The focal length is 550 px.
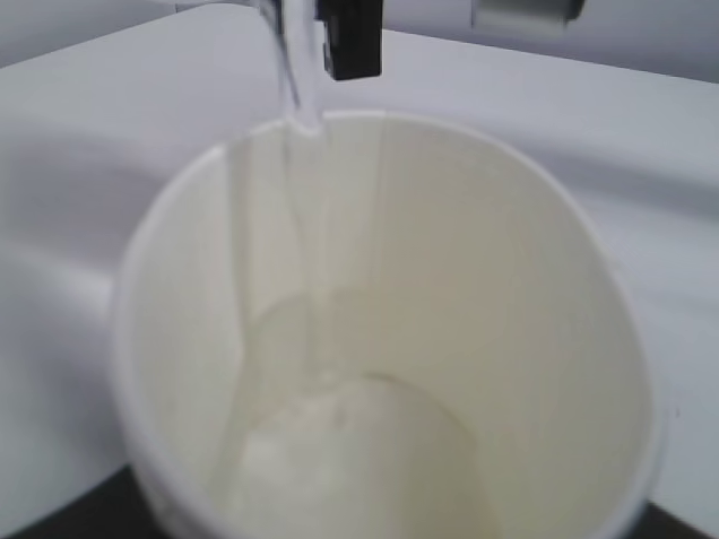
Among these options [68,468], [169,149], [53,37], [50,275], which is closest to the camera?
[68,468]

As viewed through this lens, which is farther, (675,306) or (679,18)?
(679,18)

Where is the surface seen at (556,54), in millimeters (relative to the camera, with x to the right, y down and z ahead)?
(258, -282, 723)

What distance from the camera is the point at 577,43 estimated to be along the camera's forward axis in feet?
2.304

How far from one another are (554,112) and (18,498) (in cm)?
53.8

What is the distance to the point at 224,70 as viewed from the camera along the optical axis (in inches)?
20.17

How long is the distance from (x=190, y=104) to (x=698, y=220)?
0.396 m

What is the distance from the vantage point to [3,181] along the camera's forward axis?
12.42 inches

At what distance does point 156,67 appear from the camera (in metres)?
0.489

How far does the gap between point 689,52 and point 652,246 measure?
429 millimetres

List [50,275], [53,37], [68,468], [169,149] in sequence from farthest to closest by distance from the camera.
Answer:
[53,37]
[169,149]
[50,275]
[68,468]

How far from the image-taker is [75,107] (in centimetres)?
40.0

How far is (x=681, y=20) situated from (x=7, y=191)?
71.1 cm

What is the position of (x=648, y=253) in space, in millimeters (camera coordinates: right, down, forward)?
(190, -11, 366)

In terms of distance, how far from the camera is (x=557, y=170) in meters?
0.451

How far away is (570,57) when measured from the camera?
71.4 centimetres

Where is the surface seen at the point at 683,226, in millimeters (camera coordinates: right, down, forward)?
(233, -31, 402)

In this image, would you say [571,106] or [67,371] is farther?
[571,106]

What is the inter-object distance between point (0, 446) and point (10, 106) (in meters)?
0.284

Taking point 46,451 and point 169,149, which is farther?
point 169,149

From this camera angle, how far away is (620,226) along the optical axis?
1.281 ft

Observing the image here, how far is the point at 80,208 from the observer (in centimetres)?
30.8

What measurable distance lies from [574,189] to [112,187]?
12.89 inches
